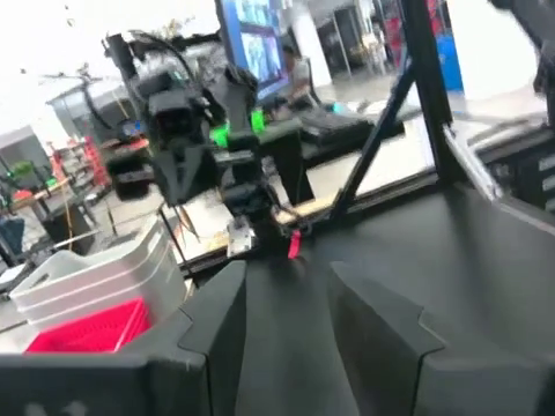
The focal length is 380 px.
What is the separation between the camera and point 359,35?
4857mm

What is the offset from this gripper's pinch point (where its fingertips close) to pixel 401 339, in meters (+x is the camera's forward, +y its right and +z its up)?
(-0.046, 0.018, -0.002)

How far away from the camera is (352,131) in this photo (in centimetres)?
107.9

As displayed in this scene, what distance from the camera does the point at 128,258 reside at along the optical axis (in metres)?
0.46

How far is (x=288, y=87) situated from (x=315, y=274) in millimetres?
1045

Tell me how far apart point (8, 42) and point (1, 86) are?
50.8cm

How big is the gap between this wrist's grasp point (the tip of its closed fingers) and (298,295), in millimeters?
439

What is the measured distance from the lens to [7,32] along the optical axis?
4.12m

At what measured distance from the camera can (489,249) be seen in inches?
19.56

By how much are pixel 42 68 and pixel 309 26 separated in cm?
331.4

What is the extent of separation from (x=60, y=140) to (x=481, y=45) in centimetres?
486.5

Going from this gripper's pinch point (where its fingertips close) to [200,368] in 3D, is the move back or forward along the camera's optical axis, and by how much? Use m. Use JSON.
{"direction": "back", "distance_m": 0.056}

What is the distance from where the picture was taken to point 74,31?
434.9 centimetres

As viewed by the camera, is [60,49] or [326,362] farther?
[60,49]

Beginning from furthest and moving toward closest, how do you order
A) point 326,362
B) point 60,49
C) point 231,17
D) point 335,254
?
1. point 60,49
2. point 231,17
3. point 335,254
4. point 326,362

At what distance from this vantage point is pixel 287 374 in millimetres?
407

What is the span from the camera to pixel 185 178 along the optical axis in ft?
1.39

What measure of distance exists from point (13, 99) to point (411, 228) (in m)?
5.16

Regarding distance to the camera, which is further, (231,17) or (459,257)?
(231,17)

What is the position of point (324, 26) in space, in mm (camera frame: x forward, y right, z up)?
(4783, 586, 2300)

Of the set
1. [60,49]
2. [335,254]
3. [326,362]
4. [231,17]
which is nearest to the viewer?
[326,362]

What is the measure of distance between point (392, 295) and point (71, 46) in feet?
17.56

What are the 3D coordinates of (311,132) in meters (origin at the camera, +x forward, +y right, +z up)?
(1.133, 0.100, 0.226)

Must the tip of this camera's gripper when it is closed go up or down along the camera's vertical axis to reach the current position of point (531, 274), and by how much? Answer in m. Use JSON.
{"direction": "down", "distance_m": 0.054}

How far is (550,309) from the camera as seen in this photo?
1.249 ft

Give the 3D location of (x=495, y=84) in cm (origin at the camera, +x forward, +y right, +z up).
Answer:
(396.2, 222.4, 126.0)

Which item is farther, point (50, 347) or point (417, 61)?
point (417, 61)
